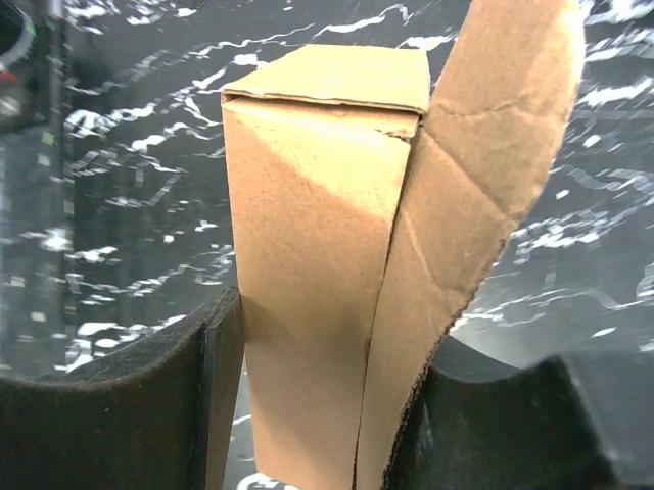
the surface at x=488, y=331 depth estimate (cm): 28.7
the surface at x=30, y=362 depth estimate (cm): 34.2
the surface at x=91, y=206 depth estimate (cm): 36.3
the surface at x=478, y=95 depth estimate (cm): 6.8
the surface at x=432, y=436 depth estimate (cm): 7.2
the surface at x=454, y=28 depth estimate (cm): 34.1
